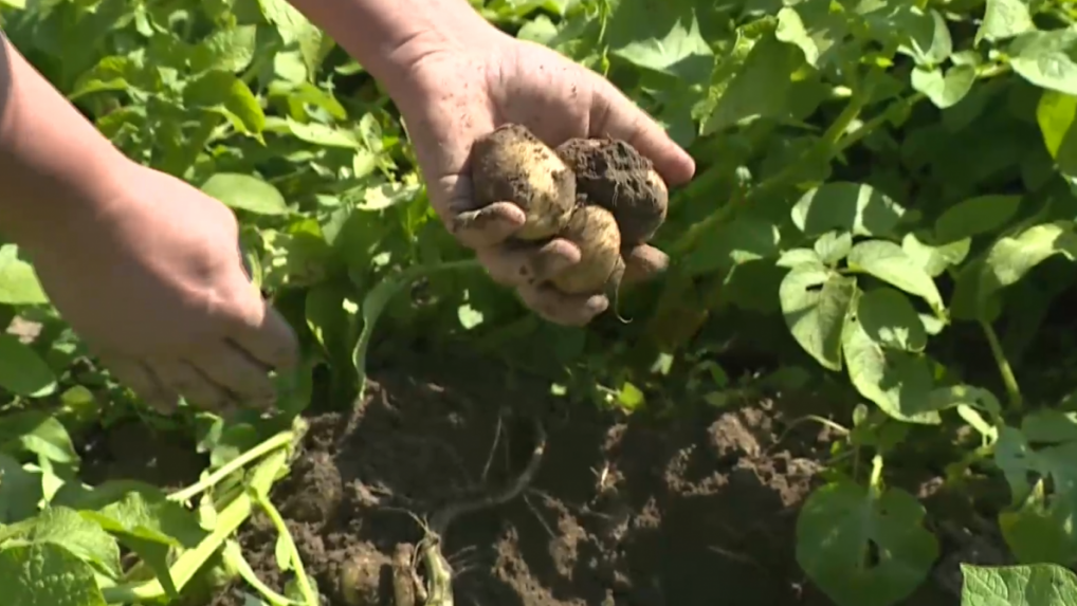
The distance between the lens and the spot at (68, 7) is 43.4 inches.
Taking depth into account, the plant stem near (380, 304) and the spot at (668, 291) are 6.3 inches apart.
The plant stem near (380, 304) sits 38.6 inches from the camera.
